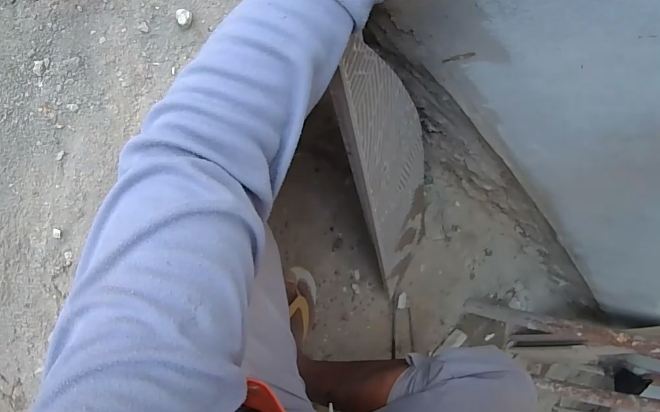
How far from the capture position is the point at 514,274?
122.2cm

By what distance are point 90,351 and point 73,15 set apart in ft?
0.71

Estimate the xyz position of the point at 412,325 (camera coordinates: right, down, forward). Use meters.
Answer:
(0.209, 0.305, 0.975)

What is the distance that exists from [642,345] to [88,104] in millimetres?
1049

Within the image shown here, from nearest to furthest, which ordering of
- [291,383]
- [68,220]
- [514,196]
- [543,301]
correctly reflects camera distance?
[68,220] < [291,383] < [514,196] < [543,301]

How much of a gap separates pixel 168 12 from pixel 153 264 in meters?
0.19

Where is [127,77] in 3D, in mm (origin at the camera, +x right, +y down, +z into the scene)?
(-144, -90, 248)

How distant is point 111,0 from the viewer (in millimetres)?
227

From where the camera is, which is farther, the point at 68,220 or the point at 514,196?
the point at 514,196

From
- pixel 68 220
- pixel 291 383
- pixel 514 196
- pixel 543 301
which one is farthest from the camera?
pixel 543 301

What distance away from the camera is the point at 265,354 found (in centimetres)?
40.1

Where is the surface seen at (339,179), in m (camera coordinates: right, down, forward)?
(0.018, -0.051, 0.779)

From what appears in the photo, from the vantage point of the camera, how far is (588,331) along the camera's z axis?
2.581 feet

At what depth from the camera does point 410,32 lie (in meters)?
0.46

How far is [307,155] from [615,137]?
0.51m

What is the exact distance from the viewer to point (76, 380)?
0.13 metres

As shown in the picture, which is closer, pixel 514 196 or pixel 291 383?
pixel 291 383

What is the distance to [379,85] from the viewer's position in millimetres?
431

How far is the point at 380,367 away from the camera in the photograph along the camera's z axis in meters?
0.55

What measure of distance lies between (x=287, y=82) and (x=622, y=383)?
2.06m

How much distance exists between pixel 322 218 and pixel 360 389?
0.34 meters

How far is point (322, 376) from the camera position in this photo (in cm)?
60.3

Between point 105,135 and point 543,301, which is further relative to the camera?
point 543,301
